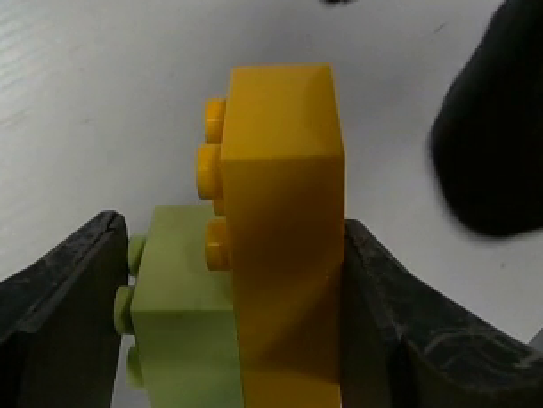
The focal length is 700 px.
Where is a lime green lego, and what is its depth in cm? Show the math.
Position in the image: (175, 309)
Edge pixels: (136, 344), (235, 331)
Span in pixels = √((235 - 136)² + (344 - 331)²) = 100 px
Real span ≈ 1.9 cm
Depth = focal length · real span / span in pixels = 700 · 1.9 / 100 = 13.3 cm
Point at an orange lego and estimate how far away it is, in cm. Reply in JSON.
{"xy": [271, 157], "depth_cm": 10.8}
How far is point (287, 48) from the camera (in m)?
0.294
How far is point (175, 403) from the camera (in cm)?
13.5
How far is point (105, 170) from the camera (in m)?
0.253
